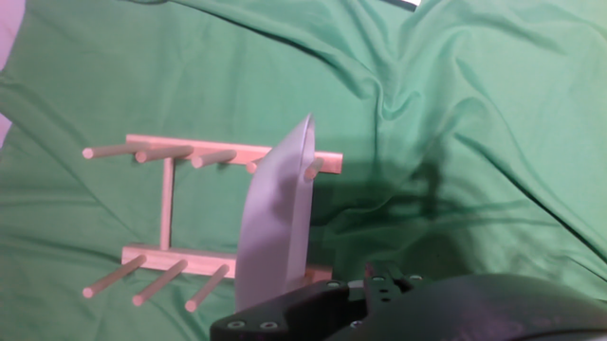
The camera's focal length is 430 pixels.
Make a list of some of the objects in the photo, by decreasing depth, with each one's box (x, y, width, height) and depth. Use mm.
green cloth: [0, 0, 607, 341], 395 mm
white plate: [235, 115, 80, 197], 257 mm

